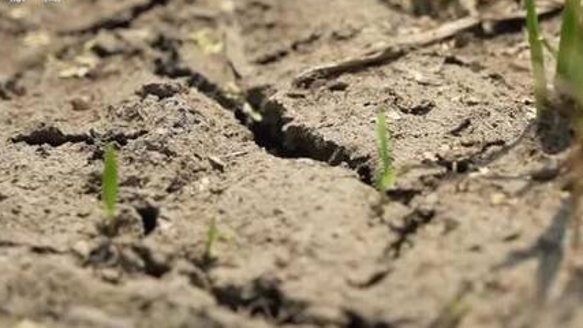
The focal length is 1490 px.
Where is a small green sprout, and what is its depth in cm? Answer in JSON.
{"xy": [384, 156], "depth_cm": 44.7}
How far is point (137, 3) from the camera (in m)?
0.586
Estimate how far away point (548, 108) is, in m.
0.470
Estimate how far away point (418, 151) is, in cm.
46.8
